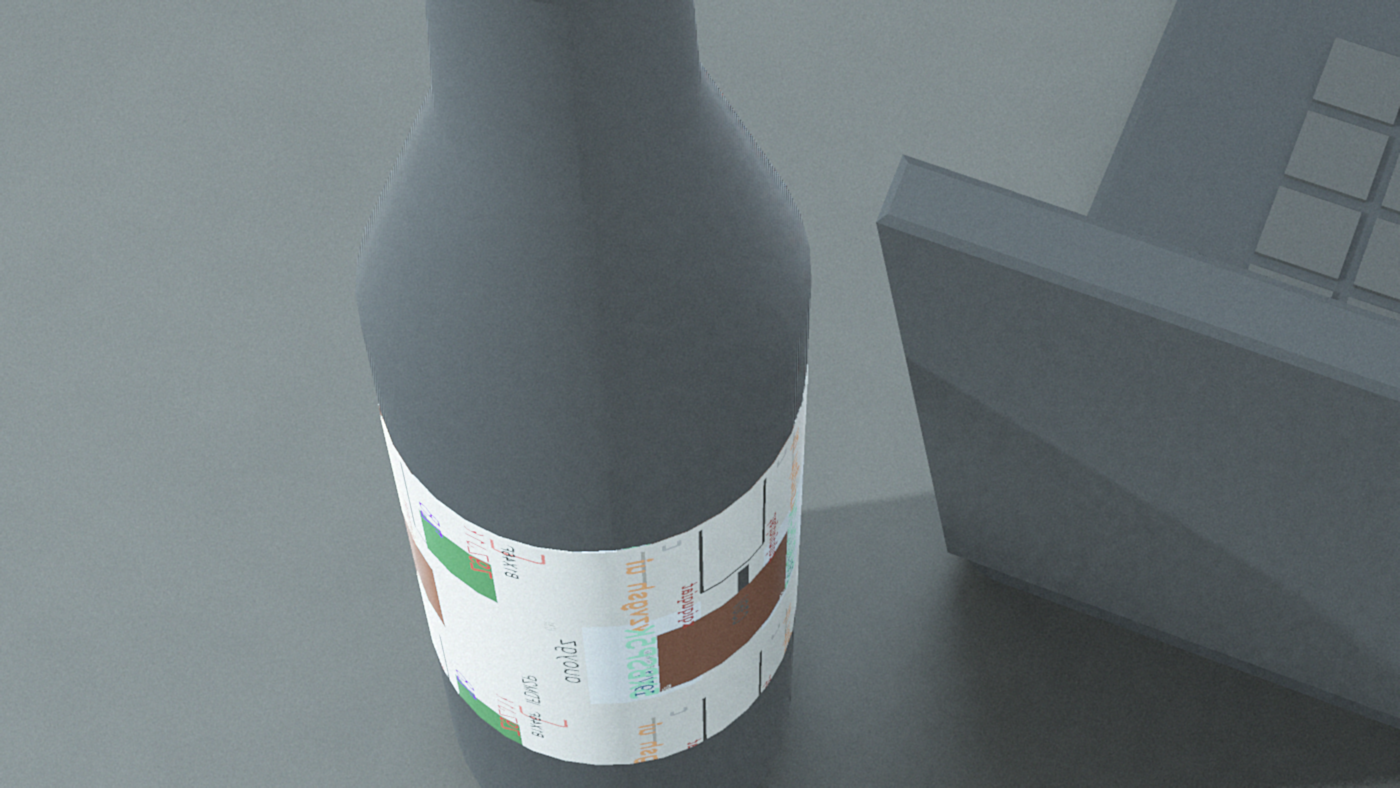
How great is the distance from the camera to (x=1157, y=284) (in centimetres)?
27.5

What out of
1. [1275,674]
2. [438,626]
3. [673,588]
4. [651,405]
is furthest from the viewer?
[1275,674]

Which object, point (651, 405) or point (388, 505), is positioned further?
point (388, 505)

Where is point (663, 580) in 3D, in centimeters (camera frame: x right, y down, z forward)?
(-0.5, 2.6, 36.8)

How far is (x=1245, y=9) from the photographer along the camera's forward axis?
529mm

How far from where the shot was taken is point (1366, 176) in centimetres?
50.8

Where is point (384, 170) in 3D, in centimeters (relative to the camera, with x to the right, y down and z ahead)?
(-6.2, -4.4, 52.7)

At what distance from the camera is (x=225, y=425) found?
0.499 m

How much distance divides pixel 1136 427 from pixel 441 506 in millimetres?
95

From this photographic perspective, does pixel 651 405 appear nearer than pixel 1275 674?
Yes

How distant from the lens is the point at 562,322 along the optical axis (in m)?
0.321

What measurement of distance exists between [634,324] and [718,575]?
63 mm

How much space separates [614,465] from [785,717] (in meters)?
0.135

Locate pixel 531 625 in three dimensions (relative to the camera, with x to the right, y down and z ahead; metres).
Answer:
(-0.024, 0.033, 0.380)

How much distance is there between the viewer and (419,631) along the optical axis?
0.477 metres

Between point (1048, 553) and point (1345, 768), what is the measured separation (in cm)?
7.2

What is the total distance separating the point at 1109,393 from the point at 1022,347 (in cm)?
1.3

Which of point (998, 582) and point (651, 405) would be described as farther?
point (998, 582)

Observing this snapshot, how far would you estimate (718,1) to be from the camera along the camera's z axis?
547 millimetres

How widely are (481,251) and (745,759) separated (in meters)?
0.153

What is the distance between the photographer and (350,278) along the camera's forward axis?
514 mm

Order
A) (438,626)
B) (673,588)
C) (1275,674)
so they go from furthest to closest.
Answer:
(1275,674) > (438,626) > (673,588)

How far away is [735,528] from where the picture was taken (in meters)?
0.367
